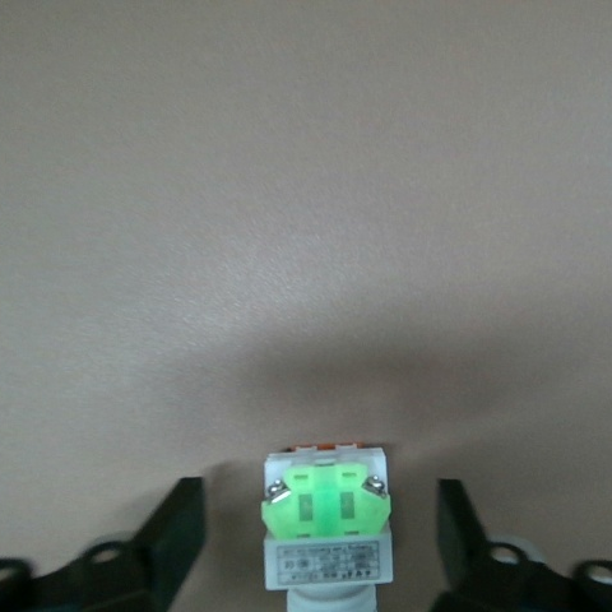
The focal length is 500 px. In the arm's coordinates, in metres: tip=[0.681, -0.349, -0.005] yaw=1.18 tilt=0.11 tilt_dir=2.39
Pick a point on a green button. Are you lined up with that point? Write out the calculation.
Green button: pixel (325, 517)
Where the gripper would land: (321, 498)
Error right in the image ≈ 0.002 m
Error up in the image ≈ 0.002 m
Image right, in the arm's axes = (cos(yaw), sin(yaw)) = (cos(1.18), sin(1.18)) = (0.381, 0.925)
Image up, in the arm's axes = (-sin(yaw), cos(yaw)) = (-0.925, 0.381)
Move = error right × image right + error up × image up = 0.002 × (0.381, 0.925) + 0.002 × (-0.925, 0.381) = (-0.001, 0.003) m
New position = tip + move = (0.681, -0.349) + (-0.001, 0.003) = (0.680, -0.346) m
Length of the move = √((-0.001)² + 0.003²) = 0.003 m
Lined up (within 0.02 m)? 0.003 < 0.02, so yes
